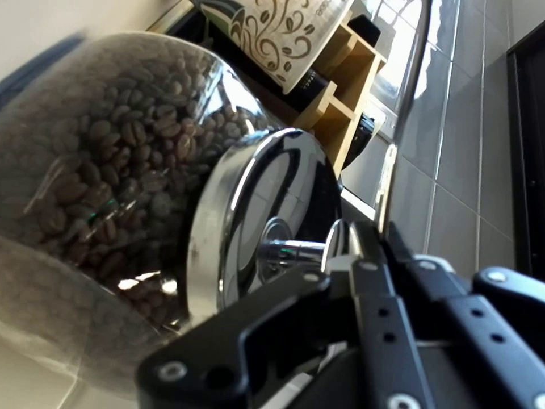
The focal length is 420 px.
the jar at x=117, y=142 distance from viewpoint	168 millimeters.
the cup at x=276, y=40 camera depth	292 millimeters.
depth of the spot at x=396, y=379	72 millimeters.
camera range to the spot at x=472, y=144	790 millimeters.
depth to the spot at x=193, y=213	176 millimeters.
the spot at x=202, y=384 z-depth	85 millimeters.
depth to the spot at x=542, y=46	1037 millimeters.
